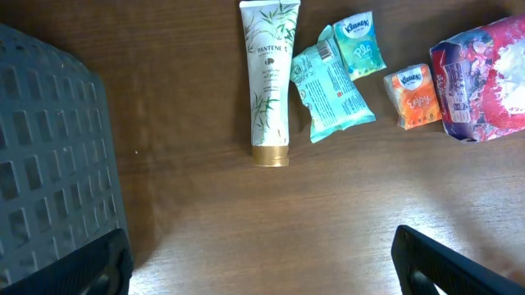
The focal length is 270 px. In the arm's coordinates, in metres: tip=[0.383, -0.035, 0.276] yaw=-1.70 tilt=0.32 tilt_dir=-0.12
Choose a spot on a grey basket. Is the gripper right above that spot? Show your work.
Grey basket: pixel (61, 197)
Where the gripper would land: (263, 150)
Gap right in the picture ≈ -0.185 m
Gap up in the picture ≈ -0.033 m
Picture right, in the arm's axes = (cos(yaw), sin(yaw)) = (cos(-1.70), sin(-1.70)) = (-0.129, -0.992)
Picture up, in the arm's axes = (-sin(yaw), cos(yaw)) = (0.992, -0.129)
Move = gap right * picture right + gap up * picture up = -0.185 * (-0.129, -0.992) + (-0.033) * (0.992, -0.129) = (-0.009, 0.188) m
Target = tip + move = (0.383, -0.035) + (-0.009, 0.188) = (0.374, 0.153) m
Length of the move = sqrt((-0.009)^2 + 0.188^2) = 0.188 m
Lined up (within 0.02 m)? 0.188 >= 0.02, so no
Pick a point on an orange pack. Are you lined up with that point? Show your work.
Orange pack: pixel (408, 83)
Where the gripper would land: (263, 150)
Gap right in the picture ≈ 0.185 m
Gap up in the picture ≈ 0.085 m
Picture right, in the arm's axes = (cos(yaw), sin(yaw)) = (cos(-1.70), sin(-1.70)) = (-0.129, -0.992)
Picture up, in the arm's axes = (-sin(yaw), cos(yaw)) = (0.992, -0.129)
Move = gap right * picture right + gap up * picture up = 0.185 * (-0.129, -0.992) + 0.085 * (0.992, -0.129) = (0.060, -0.194) m
Target = tip + move = (0.383, -0.035) + (0.060, -0.194) = (0.443, -0.229) m
Length of the move = sqrt(0.060^2 + (-0.194)^2) = 0.203 m
Lined up (within 0.02 m)? 0.203 >= 0.02, so no
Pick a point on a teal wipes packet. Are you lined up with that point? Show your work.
Teal wipes packet: pixel (332, 99)
Where the gripper would land: (263, 150)
Gap right in the picture ≈ 0.085 m
Gap up in the picture ≈ 0.062 m
Picture right, in the arm's axes = (cos(yaw), sin(yaw)) = (cos(-1.70), sin(-1.70)) = (-0.129, -0.992)
Picture up, in the arm's axes = (-sin(yaw), cos(yaw)) = (0.992, -0.129)
Move = gap right * picture right + gap up * picture up = 0.085 * (-0.129, -0.992) + 0.062 * (0.992, -0.129) = (0.051, -0.092) m
Target = tip + move = (0.383, -0.035) + (0.051, -0.092) = (0.434, -0.127) m
Length of the move = sqrt(0.051^2 + (-0.092)^2) = 0.105 m
Lined up (within 0.02 m)? 0.105 >= 0.02, so no
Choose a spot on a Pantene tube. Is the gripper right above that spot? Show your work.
Pantene tube: pixel (268, 15)
Where the gripper would land: (263, 150)
Gap right in the picture ≈ 0.005 m
Gap up in the picture ≈ 0.165 m
Picture right, in the arm's axes = (cos(yaw), sin(yaw)) = (cos(-1.70), sin(-1.70)) = (-0.129, -0.992)
Picture up, in the arm's axes = (-sin(yaw), cos(yaw)) = (0.992, -0.129)
Move = gap right * picture right + gap up * picture up = 0.005 * (-0.129, -0.992) + 0.165 * (0.992, -0.129) = (0.163, -0.026) m
Target = tip + move = (0.383, -0.035) + (0.163, -0.026) = (0.546, -0.061) m
Length of the move = sqrt(0.163^2 + (-0.026)^2) = 0.165 m
Lined up (within 0.02 m)? 0.165 >= 0.02, so no
